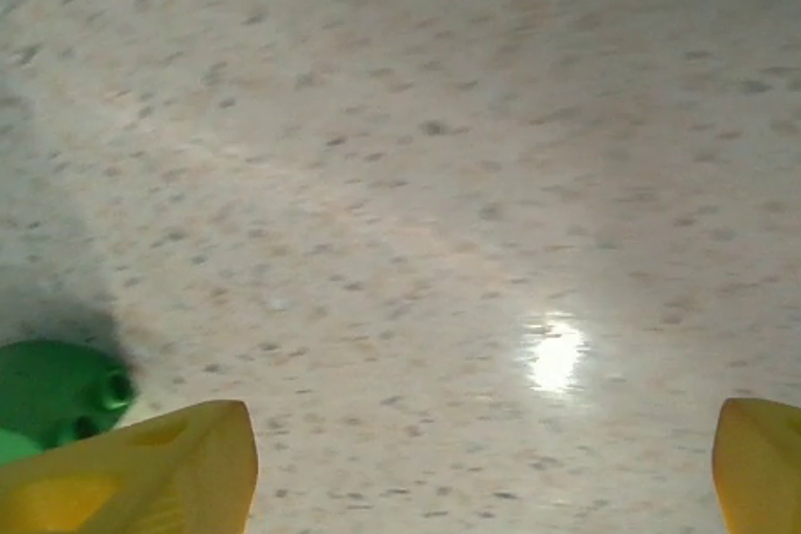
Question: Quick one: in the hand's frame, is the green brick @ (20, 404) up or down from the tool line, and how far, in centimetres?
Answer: down: 4.4 cm

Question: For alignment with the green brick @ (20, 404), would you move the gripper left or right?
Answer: left

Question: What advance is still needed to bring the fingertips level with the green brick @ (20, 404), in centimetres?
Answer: 5.0 cm

